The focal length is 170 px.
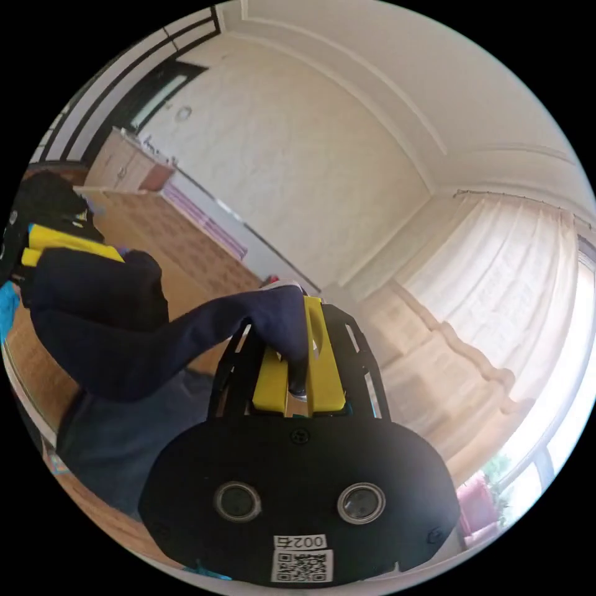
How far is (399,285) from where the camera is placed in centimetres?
149.4

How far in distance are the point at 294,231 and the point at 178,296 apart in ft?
5.054

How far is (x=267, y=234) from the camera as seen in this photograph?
1.979m

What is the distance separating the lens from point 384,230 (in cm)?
206.5

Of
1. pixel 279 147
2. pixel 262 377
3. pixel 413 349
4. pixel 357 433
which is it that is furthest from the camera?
pixel 279 147

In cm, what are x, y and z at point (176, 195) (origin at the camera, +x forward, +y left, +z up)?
(159.8, 147.2, 130.6)

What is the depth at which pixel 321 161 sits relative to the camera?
1661 mm

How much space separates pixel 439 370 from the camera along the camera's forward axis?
34.74 inches

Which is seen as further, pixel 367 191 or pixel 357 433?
pixel 367 191

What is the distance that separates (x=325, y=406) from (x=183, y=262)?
55.18 inches

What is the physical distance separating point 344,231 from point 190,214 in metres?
1.903

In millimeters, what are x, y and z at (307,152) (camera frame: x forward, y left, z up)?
(1603, -131, 1761)

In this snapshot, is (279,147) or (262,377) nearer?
(262,377)

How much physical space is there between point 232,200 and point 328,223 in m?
1.191

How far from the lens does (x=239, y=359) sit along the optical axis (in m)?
0.076

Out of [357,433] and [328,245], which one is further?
[328,245]

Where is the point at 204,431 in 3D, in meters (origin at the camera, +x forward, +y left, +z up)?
(0.044, 0.030, -0.042)

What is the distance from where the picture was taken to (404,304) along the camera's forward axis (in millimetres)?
1348

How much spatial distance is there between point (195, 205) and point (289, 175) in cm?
117.6

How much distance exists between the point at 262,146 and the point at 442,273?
226.9cm

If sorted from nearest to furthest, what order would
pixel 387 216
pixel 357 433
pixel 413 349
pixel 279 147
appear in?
pixel 357 433 < pixel 413 349 < pixel 279 147 < pixel 387 216

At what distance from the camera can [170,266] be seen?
0.970m

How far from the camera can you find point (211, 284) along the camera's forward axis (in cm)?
123.8
